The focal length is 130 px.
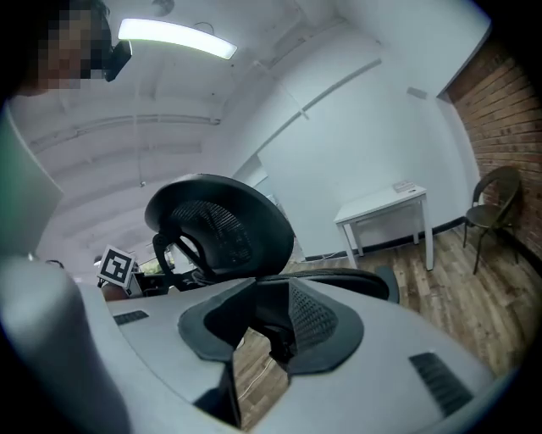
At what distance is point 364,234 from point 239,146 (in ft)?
8.590

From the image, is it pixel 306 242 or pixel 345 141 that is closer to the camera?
pixel 345 141

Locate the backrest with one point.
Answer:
[222, 224]

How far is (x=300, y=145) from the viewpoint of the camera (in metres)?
1.661

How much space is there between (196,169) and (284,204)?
3312 mm

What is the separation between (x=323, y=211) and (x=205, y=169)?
3319 millimetres

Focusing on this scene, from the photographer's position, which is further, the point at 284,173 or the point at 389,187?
the point at 284,173

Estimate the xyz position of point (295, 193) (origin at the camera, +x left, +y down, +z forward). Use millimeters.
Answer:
(-377, -348, 1971)

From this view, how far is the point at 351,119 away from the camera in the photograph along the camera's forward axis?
3.762ft

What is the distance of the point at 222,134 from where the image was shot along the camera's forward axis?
2.463m

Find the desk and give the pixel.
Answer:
[381, 203]

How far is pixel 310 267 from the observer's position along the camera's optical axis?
200.4 centimetres

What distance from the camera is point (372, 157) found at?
3.858ft

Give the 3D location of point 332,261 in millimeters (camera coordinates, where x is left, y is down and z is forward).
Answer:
(-948, 719, 1834)

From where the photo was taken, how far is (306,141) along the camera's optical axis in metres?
1.582

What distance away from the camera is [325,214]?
1780 mm

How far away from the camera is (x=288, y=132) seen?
5.541 feet

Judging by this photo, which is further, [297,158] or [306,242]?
[306,242]

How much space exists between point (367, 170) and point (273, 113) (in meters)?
1.569
